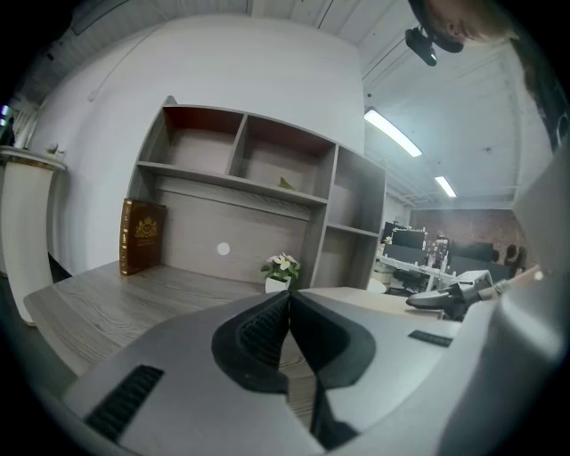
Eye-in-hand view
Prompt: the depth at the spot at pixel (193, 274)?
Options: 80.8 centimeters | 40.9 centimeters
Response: 40.9 centimeters

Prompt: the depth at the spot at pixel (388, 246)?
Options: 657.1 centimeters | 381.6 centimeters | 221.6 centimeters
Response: 221.6 centimeters

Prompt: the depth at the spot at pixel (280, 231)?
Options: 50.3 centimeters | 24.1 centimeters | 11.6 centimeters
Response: 50.3 centimeters

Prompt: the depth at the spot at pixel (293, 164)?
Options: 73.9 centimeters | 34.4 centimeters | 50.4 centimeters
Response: 50.4 centimeters

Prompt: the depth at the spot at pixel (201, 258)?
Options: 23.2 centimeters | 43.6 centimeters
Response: 43.6 centimeters

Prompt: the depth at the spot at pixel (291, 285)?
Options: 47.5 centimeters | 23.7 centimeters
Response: 47.5 centimeters

